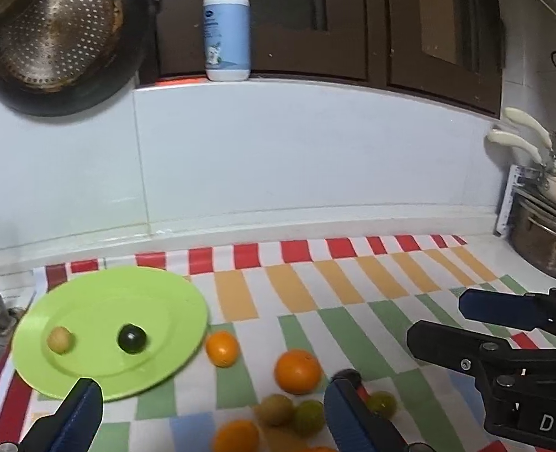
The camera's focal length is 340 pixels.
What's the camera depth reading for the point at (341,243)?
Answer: 52.4 cm
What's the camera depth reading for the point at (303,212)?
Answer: 51.6 cm
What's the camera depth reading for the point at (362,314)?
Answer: 38.0 cm
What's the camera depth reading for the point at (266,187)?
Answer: 48.3 cm
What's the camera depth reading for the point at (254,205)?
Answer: 48.7 cm
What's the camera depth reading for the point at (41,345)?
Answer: 27.4 cm
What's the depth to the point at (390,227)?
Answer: 56.1 cm
